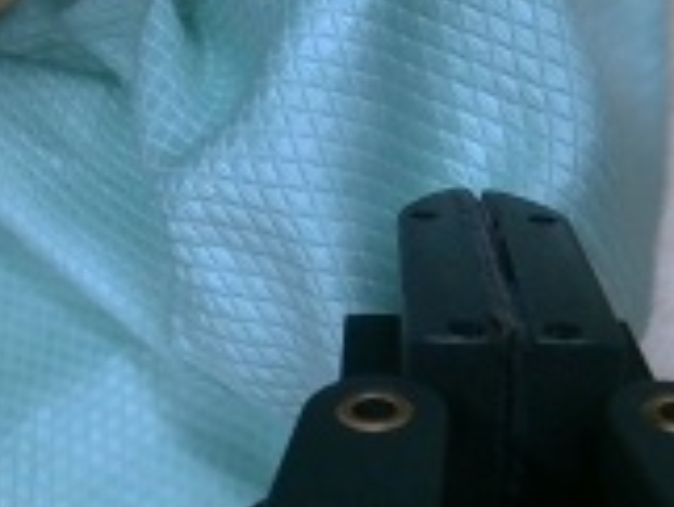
Determine the additional camera distance of point (x=43, y=333) over point (x=454, y=295). (Unit: centimeters) 8.0
Between point (x=43, y=333) and point (x=466, y=442), what's the distance in centimeters? 10.6
What is the depth value of point (x=466, y=442) in centimeters? 8.0
Nearer to camera: point (x=529, y=257), or point (x=60, y=278)? point (x=529, y=257)
